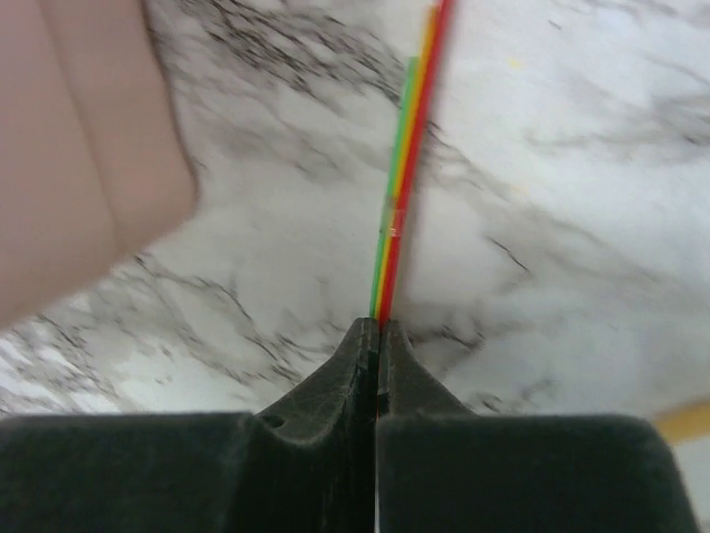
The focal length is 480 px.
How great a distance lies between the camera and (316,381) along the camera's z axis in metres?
0.10

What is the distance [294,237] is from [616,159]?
0.331 ft

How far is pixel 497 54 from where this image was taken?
11.7cm

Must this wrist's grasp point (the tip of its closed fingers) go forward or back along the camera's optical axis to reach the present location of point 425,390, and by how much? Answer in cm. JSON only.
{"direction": "back", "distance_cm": 6.1}

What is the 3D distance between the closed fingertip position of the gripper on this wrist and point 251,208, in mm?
63

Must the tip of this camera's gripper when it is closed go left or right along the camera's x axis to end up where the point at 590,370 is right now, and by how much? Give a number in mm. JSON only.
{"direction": "right", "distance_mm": 60}

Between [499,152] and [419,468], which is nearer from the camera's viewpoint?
[419,468]

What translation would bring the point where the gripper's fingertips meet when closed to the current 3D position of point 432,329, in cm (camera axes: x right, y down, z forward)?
(1.7, 0.0, 0.5)

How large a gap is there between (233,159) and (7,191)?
67 mm

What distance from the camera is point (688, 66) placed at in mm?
100

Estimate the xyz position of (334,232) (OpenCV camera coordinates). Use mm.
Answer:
(-6, -11, 158)

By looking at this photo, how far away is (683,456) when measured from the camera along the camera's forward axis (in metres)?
0.13

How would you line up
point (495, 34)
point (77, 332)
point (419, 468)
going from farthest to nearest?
point (77, 332)
point (495, 34)
point (419, 468)

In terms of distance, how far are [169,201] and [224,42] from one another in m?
0.05

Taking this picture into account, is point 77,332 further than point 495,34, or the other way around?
point 77,332

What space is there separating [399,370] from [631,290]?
70 mm

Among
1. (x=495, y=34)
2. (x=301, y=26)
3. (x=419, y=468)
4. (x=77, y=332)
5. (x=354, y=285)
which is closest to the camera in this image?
(x=419, y=468)

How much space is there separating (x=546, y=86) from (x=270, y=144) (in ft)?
0.28

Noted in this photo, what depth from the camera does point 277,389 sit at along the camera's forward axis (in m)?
0.20

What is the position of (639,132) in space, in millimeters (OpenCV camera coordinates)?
(68, -32, 108)

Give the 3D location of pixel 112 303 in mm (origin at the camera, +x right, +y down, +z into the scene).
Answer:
(-108, 17, 226)

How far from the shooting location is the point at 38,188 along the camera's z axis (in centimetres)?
11.9

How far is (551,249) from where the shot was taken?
0.13 meters

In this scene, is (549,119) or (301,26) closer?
(549,119)

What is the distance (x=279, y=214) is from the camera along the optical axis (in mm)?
165

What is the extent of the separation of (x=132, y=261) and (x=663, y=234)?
0.19 metres

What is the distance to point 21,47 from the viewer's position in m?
0.12
